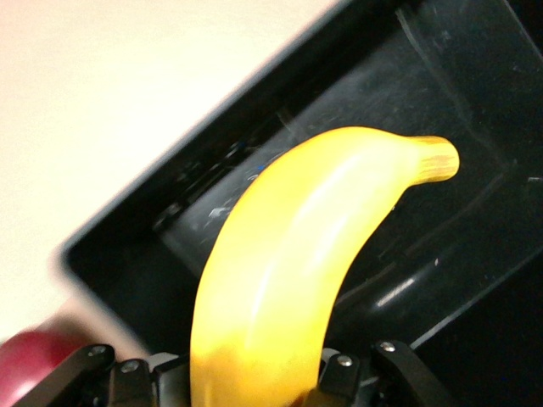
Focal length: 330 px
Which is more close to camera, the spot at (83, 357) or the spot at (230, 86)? The spot at (83, 357)
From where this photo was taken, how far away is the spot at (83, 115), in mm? Approximately 232 millimetres
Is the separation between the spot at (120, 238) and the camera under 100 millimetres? No
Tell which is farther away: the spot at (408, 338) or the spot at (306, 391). The spot at (408, 338)
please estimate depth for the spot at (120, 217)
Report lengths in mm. Approximately 167 millimetres
